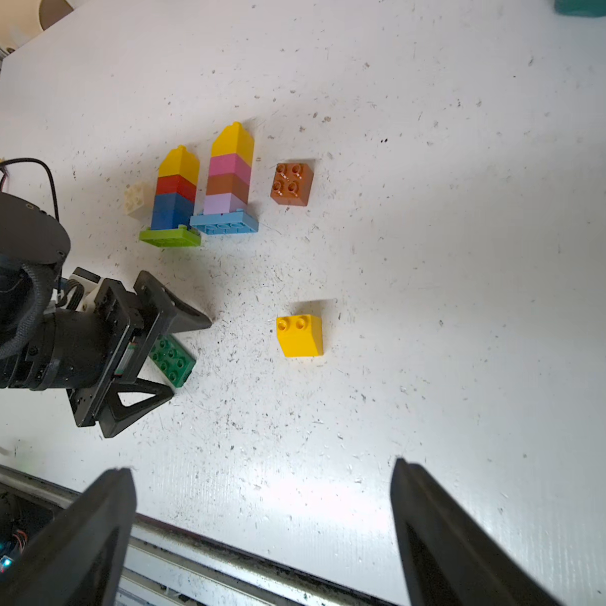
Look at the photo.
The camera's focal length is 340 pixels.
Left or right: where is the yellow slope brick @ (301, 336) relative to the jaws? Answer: From what I can see, right.
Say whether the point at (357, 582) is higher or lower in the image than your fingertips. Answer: The point at (357, 582) is lower in the image.
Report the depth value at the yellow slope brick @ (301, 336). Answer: Estimated at 280 mm.
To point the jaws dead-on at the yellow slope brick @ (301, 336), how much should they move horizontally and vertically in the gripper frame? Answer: Move 36 mm to the right and 65 mm down.
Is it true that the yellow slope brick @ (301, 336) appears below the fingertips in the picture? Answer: No.
